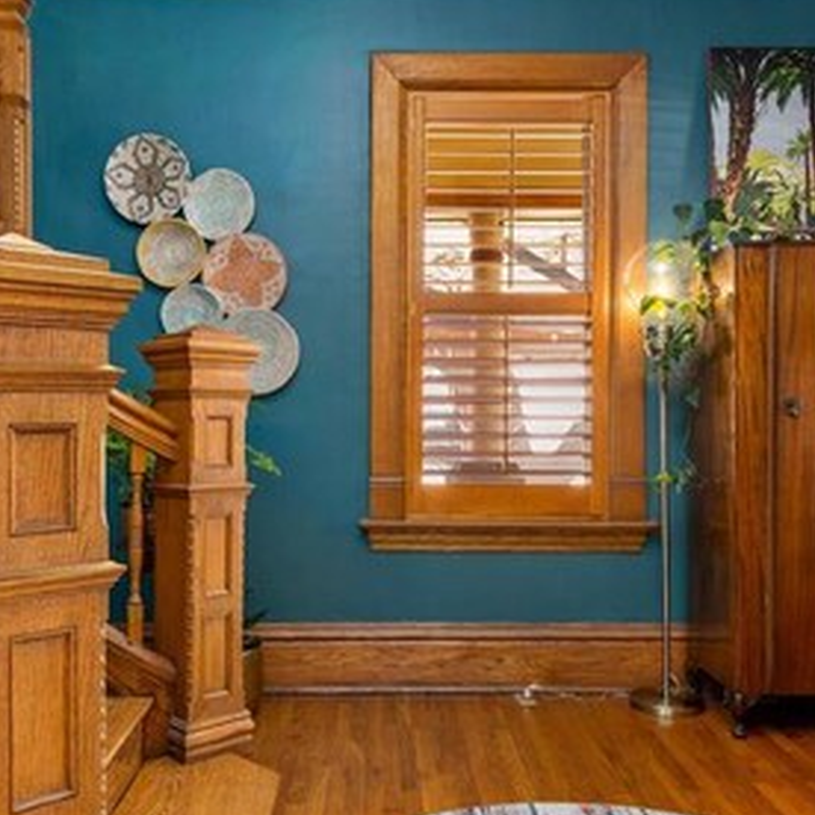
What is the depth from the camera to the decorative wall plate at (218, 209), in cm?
423.4
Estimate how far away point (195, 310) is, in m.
4.230
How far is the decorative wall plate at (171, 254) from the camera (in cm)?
424.6
